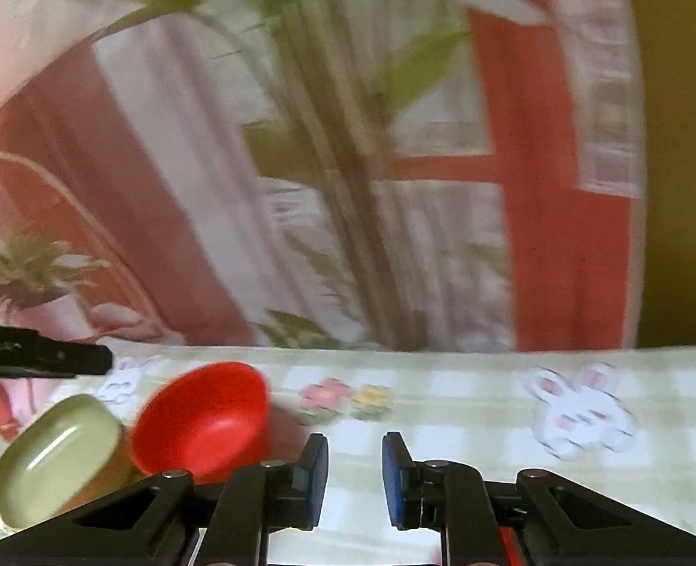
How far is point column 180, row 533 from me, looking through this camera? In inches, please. 2.6
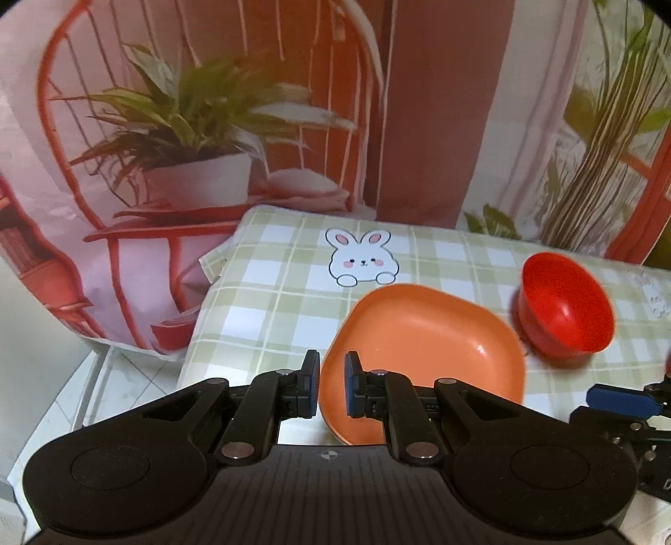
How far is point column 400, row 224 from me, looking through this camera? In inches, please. 16.8
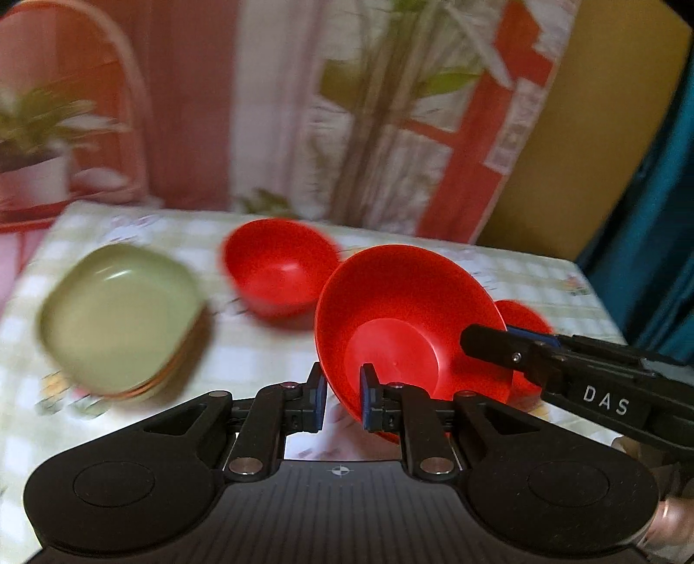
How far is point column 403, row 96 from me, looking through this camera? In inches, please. 13.5
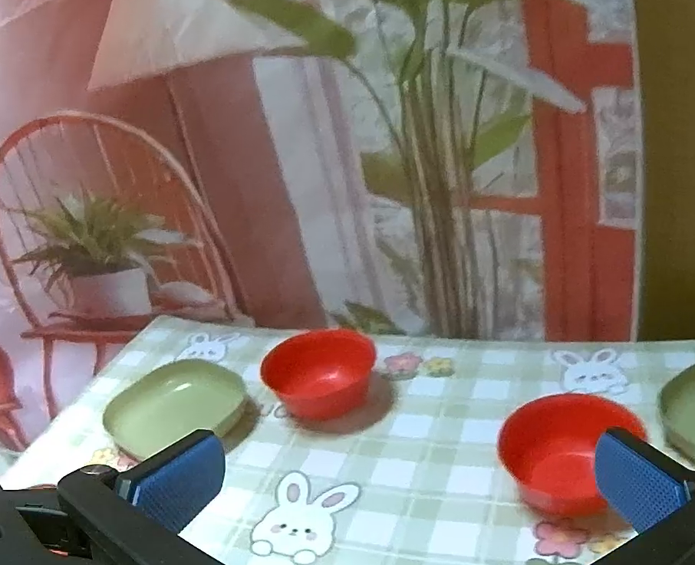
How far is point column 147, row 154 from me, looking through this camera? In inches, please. 27.2
